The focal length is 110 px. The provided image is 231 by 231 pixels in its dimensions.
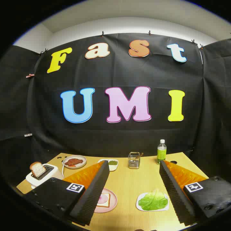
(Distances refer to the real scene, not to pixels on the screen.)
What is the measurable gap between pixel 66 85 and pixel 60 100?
0.170 metres

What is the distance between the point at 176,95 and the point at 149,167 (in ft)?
2.348

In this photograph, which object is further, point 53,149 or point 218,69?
point 53,149

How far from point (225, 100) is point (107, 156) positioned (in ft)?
4.092

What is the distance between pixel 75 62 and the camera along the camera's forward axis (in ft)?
2.842

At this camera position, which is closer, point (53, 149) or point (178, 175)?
point (178, 175)

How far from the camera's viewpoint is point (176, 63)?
77.8 centimetres

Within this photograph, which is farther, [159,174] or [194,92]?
[194,92]

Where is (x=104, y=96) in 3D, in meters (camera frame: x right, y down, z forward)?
(-0.092, -0.180, 0.857)

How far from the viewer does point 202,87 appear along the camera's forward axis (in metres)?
0.762

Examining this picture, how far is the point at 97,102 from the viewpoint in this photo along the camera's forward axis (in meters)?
0.867

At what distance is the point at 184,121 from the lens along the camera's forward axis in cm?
81.4

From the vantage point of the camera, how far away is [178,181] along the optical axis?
6.9cm

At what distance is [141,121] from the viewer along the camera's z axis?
846mm

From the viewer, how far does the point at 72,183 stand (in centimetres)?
7.8

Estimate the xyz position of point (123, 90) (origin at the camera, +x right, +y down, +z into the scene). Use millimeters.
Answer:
(59, -237, 840)

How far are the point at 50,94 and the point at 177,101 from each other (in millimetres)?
1222
